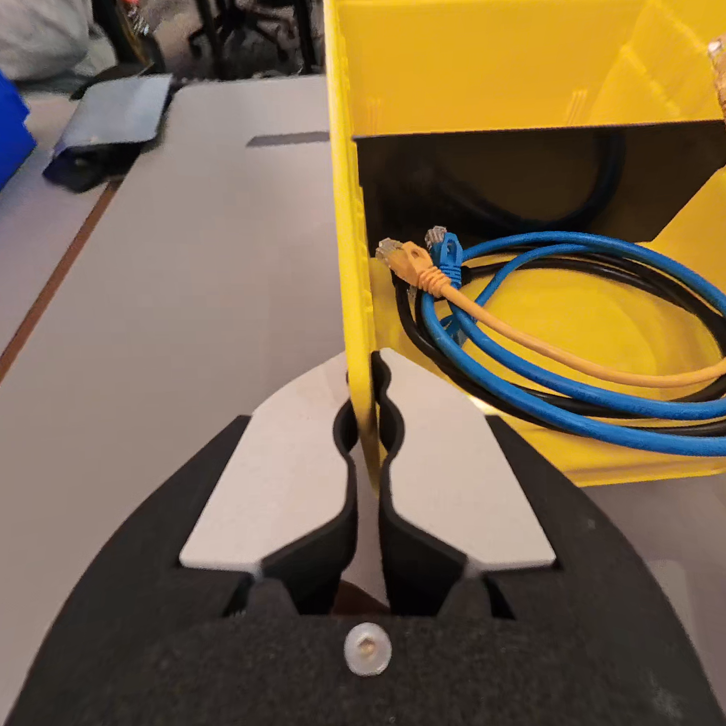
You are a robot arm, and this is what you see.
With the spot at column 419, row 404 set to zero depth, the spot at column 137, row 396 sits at 160 mm.
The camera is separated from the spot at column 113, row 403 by 256 mm.
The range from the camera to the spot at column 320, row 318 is 284 mm.
